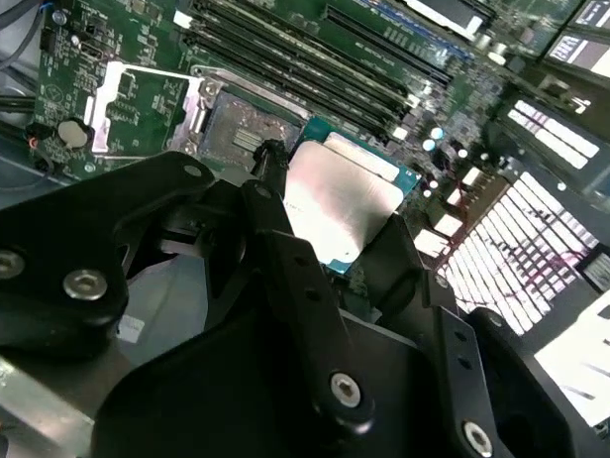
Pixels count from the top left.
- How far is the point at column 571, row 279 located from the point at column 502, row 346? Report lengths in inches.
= 3.9
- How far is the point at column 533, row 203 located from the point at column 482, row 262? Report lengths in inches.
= 1.8
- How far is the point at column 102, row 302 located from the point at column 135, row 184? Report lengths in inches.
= 1.5
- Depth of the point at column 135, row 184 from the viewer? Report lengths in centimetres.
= 9.1
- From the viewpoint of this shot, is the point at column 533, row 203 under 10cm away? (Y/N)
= N
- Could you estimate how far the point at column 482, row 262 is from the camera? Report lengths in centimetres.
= 24.8
